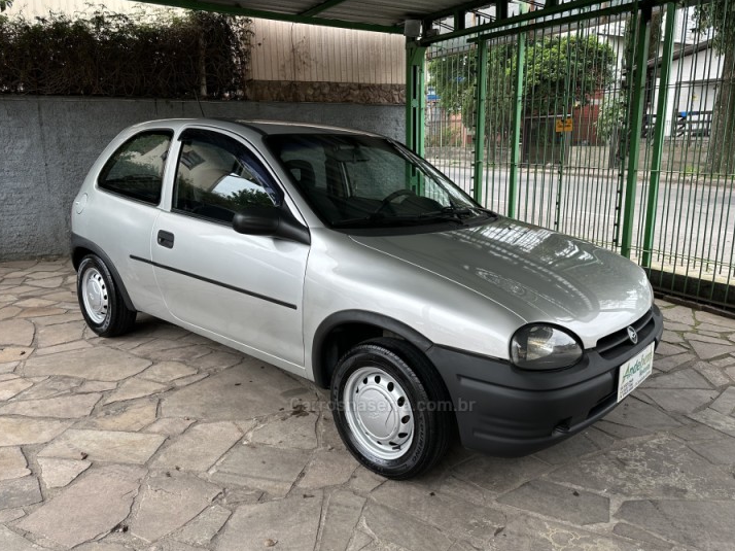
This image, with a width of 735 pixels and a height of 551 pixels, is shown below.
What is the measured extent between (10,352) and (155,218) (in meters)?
1.74

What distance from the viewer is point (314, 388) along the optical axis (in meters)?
3.98

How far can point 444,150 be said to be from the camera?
8.31 metres

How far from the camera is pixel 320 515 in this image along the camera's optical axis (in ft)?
8.89

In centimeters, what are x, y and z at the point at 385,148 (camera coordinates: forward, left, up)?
(412, -12, 87)

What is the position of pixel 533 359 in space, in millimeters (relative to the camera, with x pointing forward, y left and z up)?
(2501, -694, -352)

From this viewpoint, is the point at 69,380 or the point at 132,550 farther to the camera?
the point at 69,380

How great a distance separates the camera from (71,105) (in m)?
7.61

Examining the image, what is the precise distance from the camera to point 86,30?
7.42 metres

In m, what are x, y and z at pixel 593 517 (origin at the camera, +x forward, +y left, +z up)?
(2.70, -1.02, -1.09)

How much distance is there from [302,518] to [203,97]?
684 centimetres

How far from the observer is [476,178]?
7.77 metres

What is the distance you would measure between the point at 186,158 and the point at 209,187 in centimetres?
35

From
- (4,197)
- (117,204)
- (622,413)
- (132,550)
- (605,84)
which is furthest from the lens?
(4,197)

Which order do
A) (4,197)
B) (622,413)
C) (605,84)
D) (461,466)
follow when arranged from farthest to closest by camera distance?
(4,197), (605,84), (622,413), (461,466)

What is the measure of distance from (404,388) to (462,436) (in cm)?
33

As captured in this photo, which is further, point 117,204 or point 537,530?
point 117,204

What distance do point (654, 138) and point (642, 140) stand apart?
0.38 ft

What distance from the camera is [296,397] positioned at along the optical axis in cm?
385

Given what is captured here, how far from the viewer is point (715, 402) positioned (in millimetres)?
3811

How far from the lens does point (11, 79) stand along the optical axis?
23.9ft

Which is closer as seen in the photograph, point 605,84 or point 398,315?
point 398,315

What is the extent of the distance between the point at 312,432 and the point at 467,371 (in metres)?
1.24
